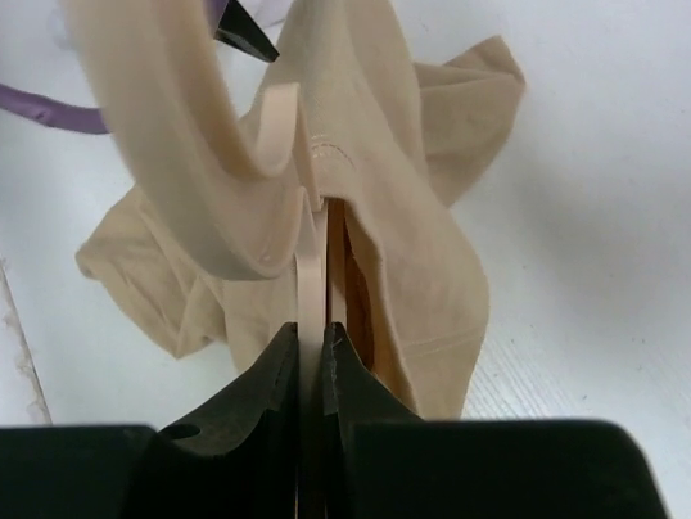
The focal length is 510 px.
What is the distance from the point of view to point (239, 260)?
0.07 m

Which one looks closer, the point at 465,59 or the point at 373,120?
the point at 373,120

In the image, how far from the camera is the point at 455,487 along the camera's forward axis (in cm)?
3.1

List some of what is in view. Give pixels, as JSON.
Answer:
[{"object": "pale wood-coloured hanger", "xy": [166, 136]}]

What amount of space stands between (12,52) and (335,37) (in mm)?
460

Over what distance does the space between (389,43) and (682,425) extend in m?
0.31

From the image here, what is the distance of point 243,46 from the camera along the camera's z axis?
243 mm

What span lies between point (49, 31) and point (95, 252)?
261 millimetres

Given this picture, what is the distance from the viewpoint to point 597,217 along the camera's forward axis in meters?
0.39

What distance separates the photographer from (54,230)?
42.3cm

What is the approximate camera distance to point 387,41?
246 mm

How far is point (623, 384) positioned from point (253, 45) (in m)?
0.32

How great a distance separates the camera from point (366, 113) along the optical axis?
0.19 metres

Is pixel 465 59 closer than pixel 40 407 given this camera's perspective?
No

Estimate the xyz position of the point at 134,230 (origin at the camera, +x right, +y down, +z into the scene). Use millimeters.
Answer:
(-168, -23, 399)

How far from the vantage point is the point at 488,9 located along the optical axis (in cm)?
46.4

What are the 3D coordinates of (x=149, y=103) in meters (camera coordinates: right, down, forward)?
(-0.019, -0.015, 0.049)
